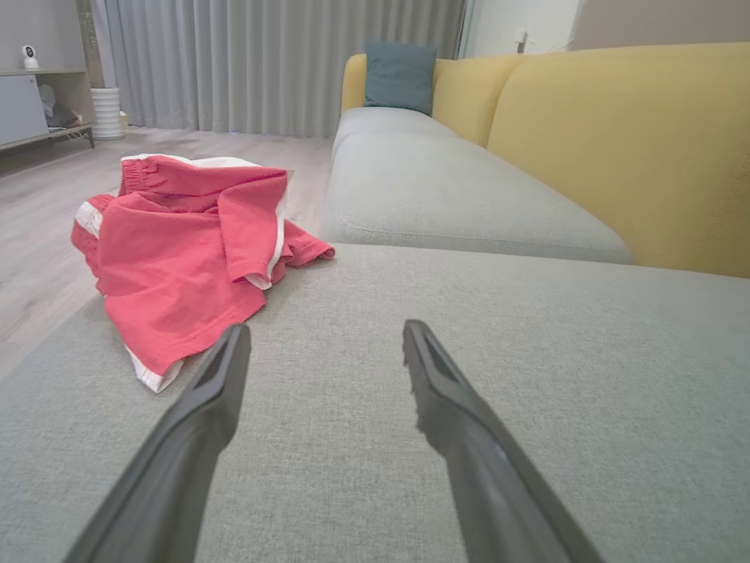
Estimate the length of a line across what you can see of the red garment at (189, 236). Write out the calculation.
True size ≈ 20.0 cm
Endpoints: (105, 302), (277, 169)
Apparent size = √((277 - 105)² + (302 - 169)²) = 217 px
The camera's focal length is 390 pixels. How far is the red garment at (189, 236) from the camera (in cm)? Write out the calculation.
Distance = focal length · true size / apparent size = 390 · 20.0 / 217 = 35.9 cm
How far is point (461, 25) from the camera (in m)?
3.119
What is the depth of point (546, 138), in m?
1.089
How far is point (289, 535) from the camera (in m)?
0.193
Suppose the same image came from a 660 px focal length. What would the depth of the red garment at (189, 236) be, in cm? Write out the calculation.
Distance = focal length · true size / apparent size = 660 · 20.0 / 217 = 60.8 cm
